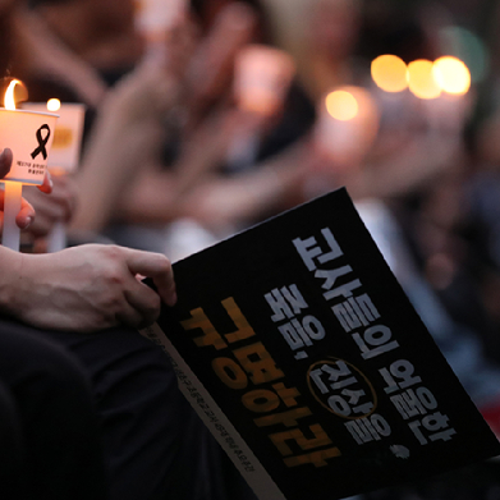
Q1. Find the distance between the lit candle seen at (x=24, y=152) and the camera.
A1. 1.164 meters

